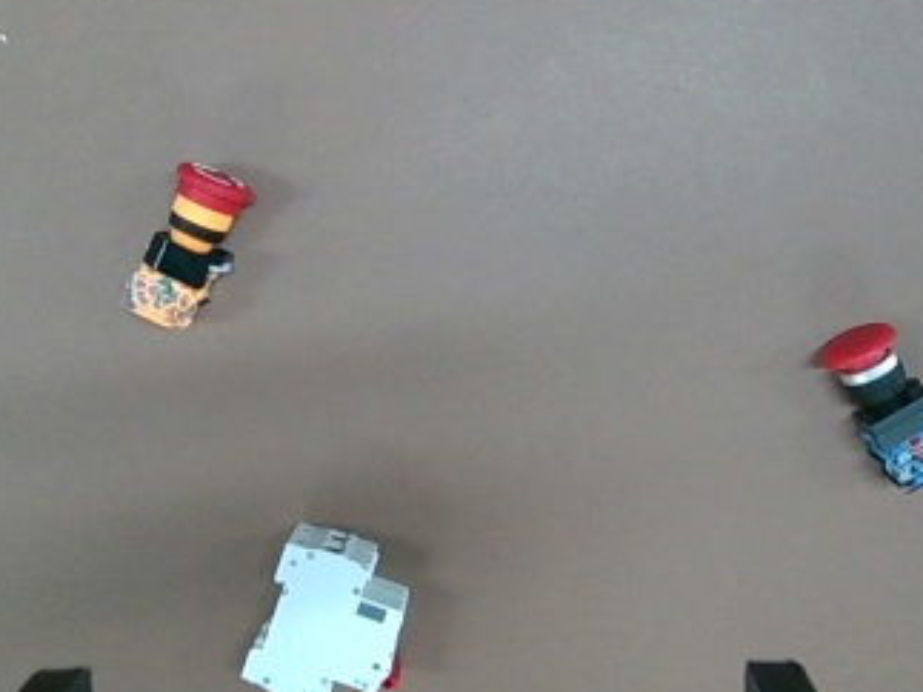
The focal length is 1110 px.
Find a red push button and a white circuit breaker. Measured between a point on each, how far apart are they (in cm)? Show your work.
Red push button: pixel (887, 404), depth ≈ 53.7 cm
White circuit breaker: pixel (324, 616), depth ≈ 53.5 cm
Difference across the image ≈ 29.2 cm
Depth difference = 53.7 - 53.5 = 0.2 cm
Straight-line distance = √(difference across the image² + depth difference²) = √(29.2² + 0.2²) = 29.2 cm
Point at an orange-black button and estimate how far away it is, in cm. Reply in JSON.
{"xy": [184, 247], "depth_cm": 52.9}
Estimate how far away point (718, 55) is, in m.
0.55
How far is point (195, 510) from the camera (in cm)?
56.8
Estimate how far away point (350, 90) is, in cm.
55.0
